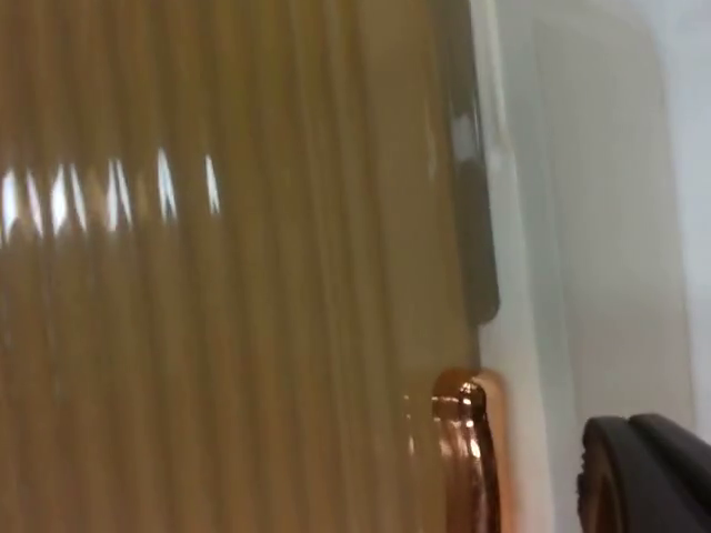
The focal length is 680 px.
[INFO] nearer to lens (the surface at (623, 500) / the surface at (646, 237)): the surface at (623, 500)
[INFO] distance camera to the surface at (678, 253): 23.7cm
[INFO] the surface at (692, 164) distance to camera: 23.3cm
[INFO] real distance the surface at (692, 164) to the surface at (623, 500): 17.6cm
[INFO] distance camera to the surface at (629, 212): 22.1cm
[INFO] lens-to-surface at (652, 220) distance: 23.1cm
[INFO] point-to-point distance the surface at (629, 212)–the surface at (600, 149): 2.5cm
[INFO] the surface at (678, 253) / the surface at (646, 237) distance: 1.9cm
